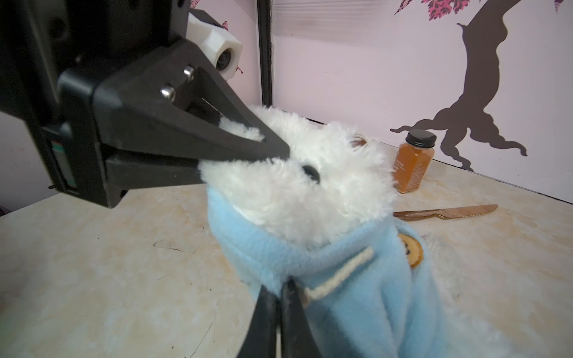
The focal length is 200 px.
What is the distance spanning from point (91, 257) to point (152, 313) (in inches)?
5.57

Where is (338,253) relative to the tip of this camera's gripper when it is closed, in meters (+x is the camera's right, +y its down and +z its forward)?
(0.026, -0.018, -0.011)

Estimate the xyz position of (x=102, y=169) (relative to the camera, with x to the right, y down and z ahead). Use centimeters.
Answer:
(-7.4, 0.0, 8.4)

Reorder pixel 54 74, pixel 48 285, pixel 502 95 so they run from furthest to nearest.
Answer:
pixel 502 95 → pixel 48 285 → pixel 54 74

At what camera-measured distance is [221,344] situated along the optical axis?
0.21 meters

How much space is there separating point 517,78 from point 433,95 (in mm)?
127

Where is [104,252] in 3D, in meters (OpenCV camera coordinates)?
(-0.254, 0.113, 0.294)

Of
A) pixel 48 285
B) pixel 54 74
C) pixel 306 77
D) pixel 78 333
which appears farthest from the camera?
pixel 306 77

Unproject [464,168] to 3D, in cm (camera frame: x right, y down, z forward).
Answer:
(44.2, -0.4, 47.6)

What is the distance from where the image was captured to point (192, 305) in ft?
0.78

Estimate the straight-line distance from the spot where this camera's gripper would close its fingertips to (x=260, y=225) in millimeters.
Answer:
35

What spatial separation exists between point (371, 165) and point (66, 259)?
0.41 metres

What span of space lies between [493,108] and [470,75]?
0.08 m

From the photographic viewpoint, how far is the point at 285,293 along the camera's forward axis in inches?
3.07

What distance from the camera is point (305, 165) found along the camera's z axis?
10.4cm

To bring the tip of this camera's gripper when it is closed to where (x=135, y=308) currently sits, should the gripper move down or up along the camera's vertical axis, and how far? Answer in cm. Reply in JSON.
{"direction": "down", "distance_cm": 10.2}

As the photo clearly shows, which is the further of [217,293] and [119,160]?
[217,293]

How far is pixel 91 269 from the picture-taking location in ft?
0.90

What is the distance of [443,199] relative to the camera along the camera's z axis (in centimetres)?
37.4

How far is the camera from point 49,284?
259 millimetres

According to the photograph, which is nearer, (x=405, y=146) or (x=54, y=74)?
(x=54, y=74)

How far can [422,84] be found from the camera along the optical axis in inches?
18.91

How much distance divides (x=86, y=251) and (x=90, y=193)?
0.966 feet

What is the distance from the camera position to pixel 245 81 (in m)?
0.71

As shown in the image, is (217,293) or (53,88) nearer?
(53,88)

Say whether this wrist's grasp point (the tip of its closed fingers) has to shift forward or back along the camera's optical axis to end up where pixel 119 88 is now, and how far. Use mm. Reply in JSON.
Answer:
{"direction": "back", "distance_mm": 28}

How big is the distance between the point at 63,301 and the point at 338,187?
353mm
